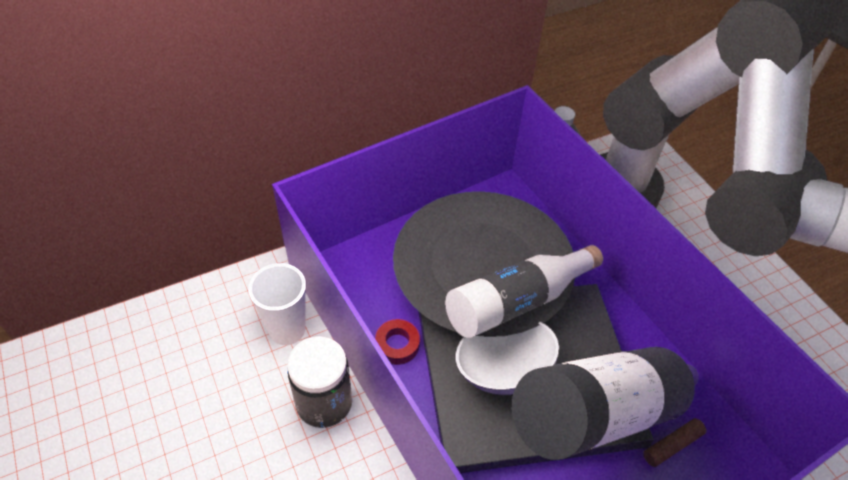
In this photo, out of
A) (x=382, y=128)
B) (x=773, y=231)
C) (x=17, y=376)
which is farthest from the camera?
(x=382, y=128)

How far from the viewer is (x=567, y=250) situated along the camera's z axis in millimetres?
961

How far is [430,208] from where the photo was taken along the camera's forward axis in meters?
1.00

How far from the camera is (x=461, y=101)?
4.949 ft

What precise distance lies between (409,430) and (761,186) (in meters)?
0.47

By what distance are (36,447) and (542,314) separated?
637 millimetres

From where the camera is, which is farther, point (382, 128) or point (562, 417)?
point (382, 128)

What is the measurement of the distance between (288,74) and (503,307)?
2.171 feet

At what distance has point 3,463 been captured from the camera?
0.82m

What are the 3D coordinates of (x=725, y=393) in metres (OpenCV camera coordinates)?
(0.386, 0.196, 0.895)

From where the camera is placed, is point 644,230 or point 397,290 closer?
point 644,230

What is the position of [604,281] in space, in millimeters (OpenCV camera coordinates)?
(261, 60, 1012)

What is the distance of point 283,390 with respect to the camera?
0.89 meters

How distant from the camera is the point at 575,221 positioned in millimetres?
1042

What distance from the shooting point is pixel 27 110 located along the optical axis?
108.0cm

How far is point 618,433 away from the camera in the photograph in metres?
0.70

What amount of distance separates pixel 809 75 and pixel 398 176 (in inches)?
20.63
